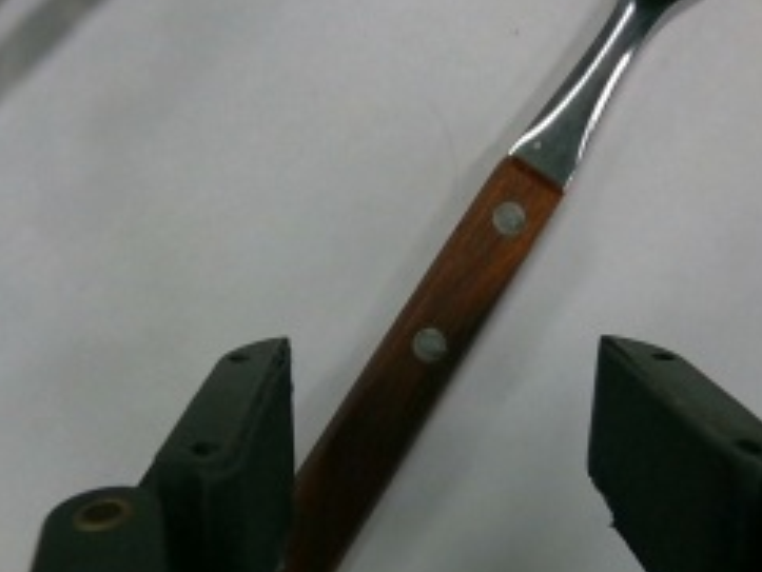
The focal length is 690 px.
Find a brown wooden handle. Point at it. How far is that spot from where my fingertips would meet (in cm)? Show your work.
Where the fingertips would meet: pixel (446, 387), depth ≈ 11.4 cm
Brown wooden handle: pixel (349, 469), depth ≈ 12.7 cm
Ahead = object depth − fingertip depth = 12.7 − 11.4 = 1.3 cm
Right of the fingertips ≈ -1.7 cm
Down from the fingertips ≈ 1.6 cm
Straight-line distance = √(ahead² + right² + down²) = √(1.3² + (-1.7)² + 1.6²) = 2.7 cm
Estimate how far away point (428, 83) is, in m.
0.131
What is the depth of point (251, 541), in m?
0.073
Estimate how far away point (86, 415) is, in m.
0.131
